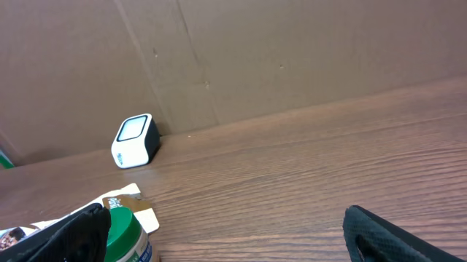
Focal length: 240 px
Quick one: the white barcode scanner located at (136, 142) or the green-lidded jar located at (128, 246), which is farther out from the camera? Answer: The white barcode scanner.
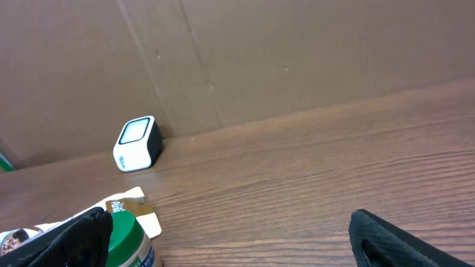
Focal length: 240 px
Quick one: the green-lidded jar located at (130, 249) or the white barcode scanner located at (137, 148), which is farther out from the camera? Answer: The white barcode scanner.
